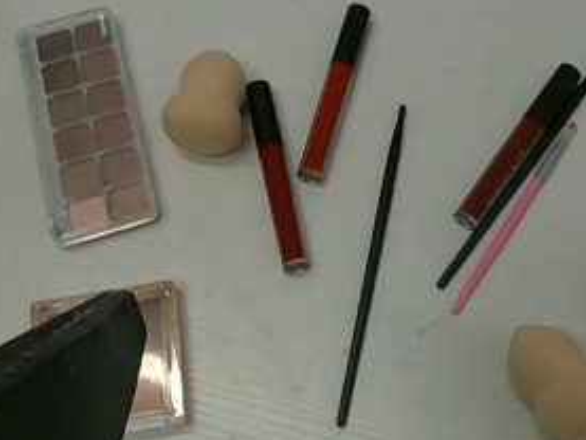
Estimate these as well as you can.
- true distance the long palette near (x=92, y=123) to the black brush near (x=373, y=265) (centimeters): 16.4
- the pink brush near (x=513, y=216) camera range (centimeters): 39.4
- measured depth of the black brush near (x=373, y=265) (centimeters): 39.5
